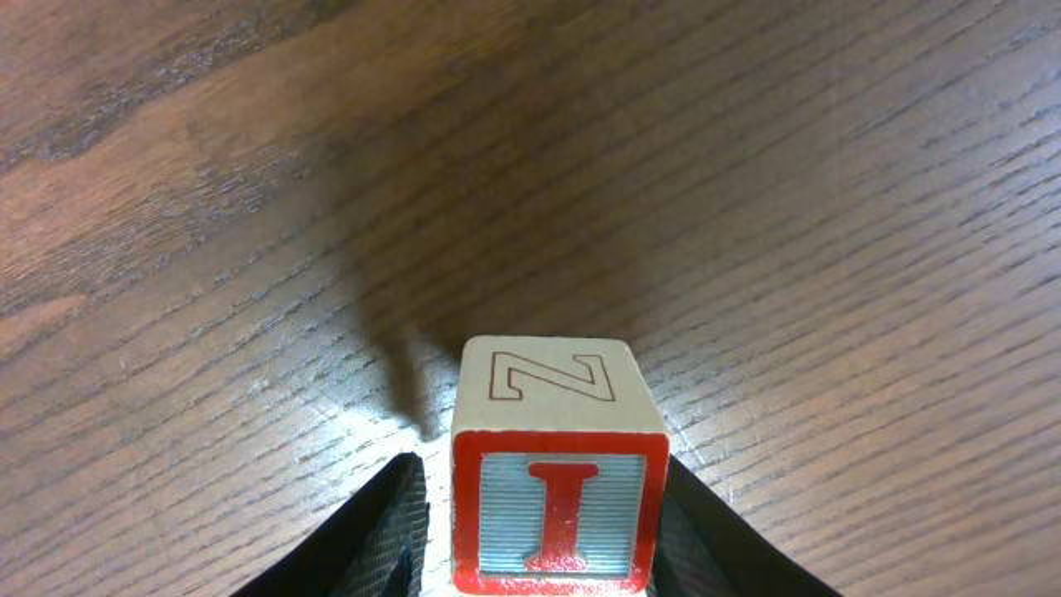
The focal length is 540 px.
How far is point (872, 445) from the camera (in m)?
0.110
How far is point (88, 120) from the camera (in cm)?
8.4
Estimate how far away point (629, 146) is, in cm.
8.8
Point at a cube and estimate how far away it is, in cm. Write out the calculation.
Location: (561, 441)
Edges: (453, 465), (667, 465)
Size in the image = 667 - 453 = 214 px
Actual size ~ 2.9 cm
Distance from the camera = focal length * actual size / size in the image = 540 * 2.9 / 214 = 7.3 cm
